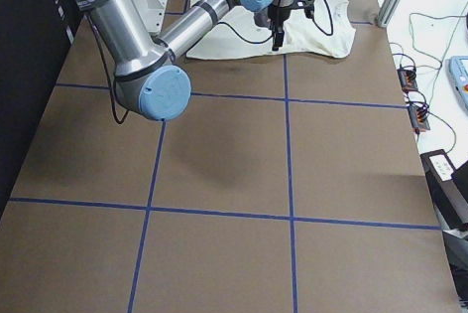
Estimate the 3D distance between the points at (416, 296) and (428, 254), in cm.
11.5
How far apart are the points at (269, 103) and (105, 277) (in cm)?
70.2
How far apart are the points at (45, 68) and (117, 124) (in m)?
0.364
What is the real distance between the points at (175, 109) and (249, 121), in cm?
48.0
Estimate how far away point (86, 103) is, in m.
1.225
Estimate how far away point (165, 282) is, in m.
0.915
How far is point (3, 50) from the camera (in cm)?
103.5
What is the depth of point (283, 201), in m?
1.035
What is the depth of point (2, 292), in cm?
90.2
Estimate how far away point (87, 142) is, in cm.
114.7
